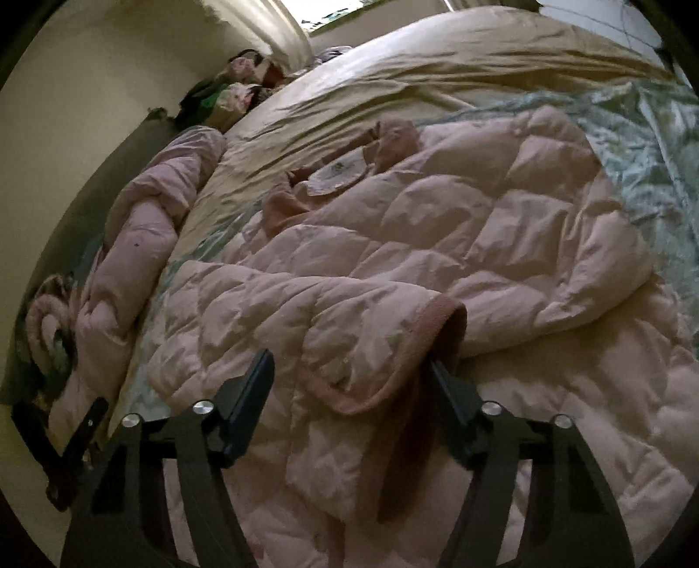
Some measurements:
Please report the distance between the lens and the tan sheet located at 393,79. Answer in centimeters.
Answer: 45.5
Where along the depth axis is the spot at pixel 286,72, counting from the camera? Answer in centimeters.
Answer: 167.7
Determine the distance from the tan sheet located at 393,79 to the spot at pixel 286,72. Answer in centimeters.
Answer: 192.7
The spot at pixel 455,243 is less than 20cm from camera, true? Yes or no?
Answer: yes
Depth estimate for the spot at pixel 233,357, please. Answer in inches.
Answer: 7.3
